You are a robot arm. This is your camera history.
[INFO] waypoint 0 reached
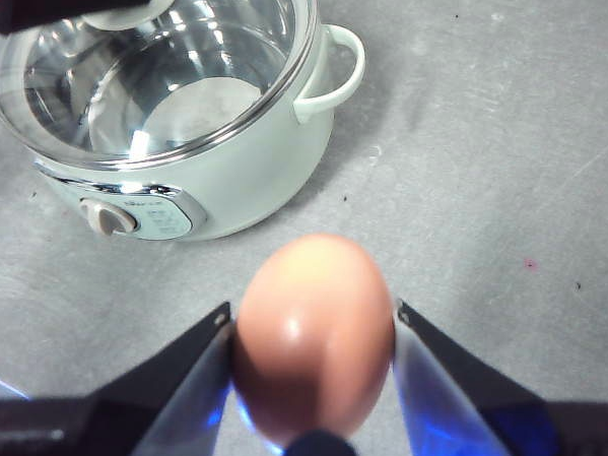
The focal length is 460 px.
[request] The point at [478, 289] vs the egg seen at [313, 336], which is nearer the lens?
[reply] the egg seen at [313, 336]
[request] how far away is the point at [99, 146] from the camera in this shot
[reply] 407 millimeters
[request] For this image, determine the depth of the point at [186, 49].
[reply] 439 millimeters
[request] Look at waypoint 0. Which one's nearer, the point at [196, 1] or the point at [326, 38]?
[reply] the point at [326, 38]
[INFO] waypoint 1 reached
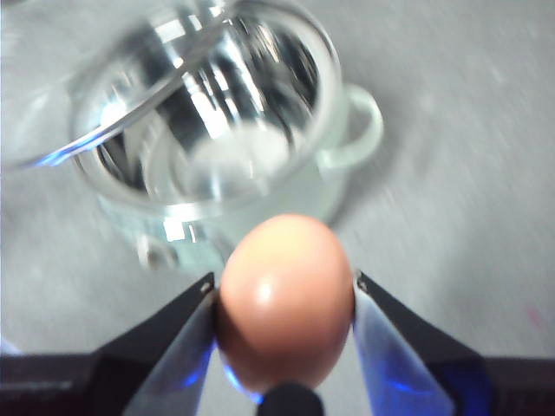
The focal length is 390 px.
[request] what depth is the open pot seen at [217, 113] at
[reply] 448 millimeters
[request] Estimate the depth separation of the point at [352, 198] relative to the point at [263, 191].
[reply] 135 millimeters
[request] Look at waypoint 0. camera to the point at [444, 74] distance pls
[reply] 449 millimeters
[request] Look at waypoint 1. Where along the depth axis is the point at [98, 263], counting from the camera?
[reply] 429 millimeters
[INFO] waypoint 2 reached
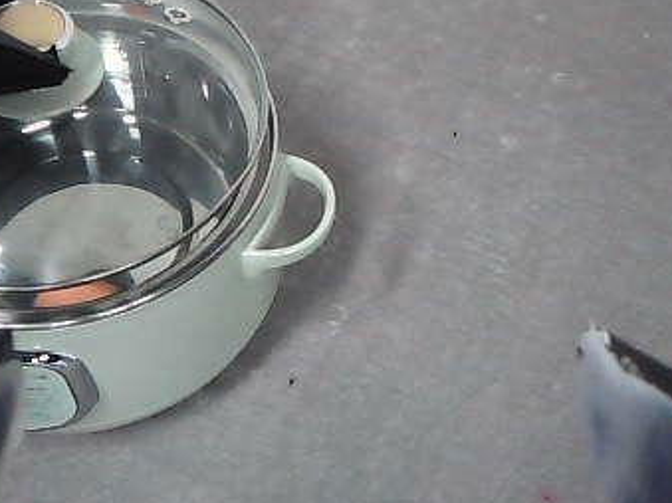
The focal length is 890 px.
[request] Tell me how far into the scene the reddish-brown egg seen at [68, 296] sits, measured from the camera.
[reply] 409 millimeters
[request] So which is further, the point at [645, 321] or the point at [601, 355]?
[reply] the point at [645, 321]
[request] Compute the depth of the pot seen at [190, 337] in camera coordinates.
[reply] 464 millimeters
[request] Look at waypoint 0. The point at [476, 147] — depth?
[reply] 412 millimeters
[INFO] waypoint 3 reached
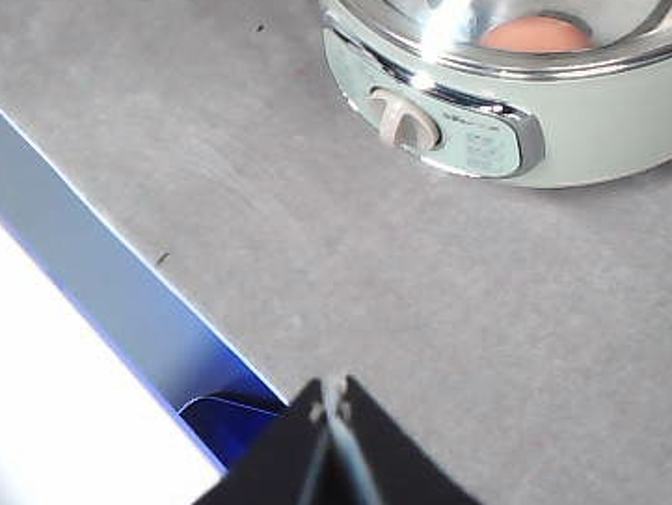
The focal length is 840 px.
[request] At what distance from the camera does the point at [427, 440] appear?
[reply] 433 millimeters
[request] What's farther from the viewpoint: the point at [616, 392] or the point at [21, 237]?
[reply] the point at [21, 237]
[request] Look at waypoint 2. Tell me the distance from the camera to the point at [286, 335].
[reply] 568 millimeters
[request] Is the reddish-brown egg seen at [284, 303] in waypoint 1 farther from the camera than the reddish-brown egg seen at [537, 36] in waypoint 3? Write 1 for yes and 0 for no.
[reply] 0
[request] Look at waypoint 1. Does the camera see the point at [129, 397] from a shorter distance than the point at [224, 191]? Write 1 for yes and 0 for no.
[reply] 1
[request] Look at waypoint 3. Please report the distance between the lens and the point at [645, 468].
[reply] 408 millimeters
